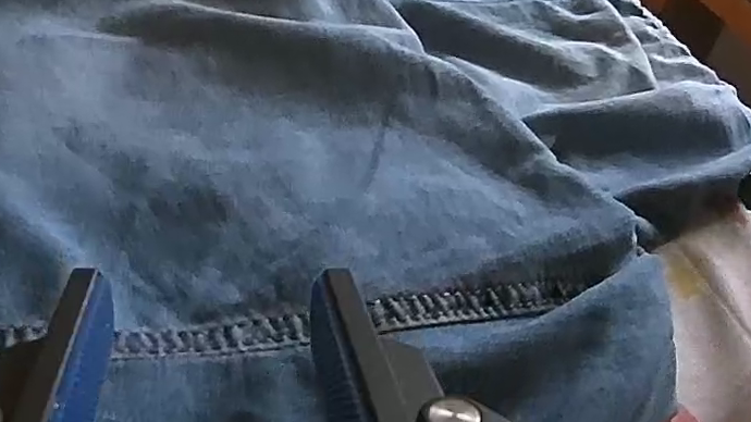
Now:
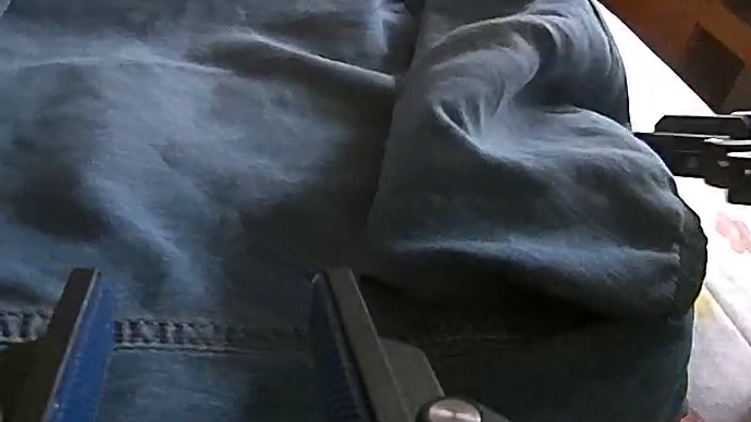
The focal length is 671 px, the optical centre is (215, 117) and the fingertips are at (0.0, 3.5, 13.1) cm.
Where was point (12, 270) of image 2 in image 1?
out of view
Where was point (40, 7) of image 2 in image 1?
out of view
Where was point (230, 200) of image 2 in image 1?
[138, 186]
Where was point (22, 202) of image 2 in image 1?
out of view
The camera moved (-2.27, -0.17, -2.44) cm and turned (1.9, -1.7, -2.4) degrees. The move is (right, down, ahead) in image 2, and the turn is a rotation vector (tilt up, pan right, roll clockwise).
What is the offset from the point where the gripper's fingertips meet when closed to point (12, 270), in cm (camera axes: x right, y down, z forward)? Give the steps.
Same point in image 1: out of view, so can't triangulate
Depth: about 17.4 cm
Right of the camera: about -5.5 cm
Down from the camera: about 4.2 cm
Offset = (right, down, depth) - fingertips = (-5.5, 4.2, 17.4) - (0.0, 3.5, 13.1) = (-5.5, 0.7, 4.3) cm
Between the fingers? no
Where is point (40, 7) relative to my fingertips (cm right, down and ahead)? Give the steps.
Same point in image 1: out of view, so can't triangulate
Depth: about 25.4 cm
Right of the camera: about -6.8 cm
Down from the camera: about -4.3 cm
Offset = (right, down, depth) - fingertips = (-6.8, -4.3, 25.4) - (0.0, 3.5, 13.1) = (-6.8, -7.8, 12.3) cm
Between the fingers? no
